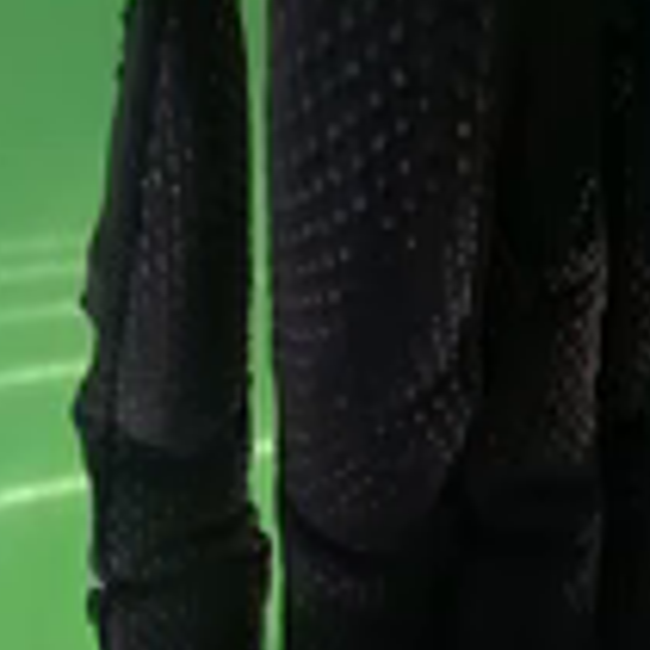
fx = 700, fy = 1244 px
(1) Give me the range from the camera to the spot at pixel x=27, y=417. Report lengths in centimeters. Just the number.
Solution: 120.2
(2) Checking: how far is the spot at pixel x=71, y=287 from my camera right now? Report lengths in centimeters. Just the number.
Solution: 119.6
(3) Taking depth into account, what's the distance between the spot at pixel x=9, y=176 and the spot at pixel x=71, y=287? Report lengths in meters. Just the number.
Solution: 0.133
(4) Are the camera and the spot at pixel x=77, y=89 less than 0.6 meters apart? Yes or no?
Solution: no
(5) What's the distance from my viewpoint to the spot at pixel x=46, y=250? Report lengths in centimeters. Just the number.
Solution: 118.3
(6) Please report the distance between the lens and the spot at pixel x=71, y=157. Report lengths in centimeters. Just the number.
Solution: 117.8
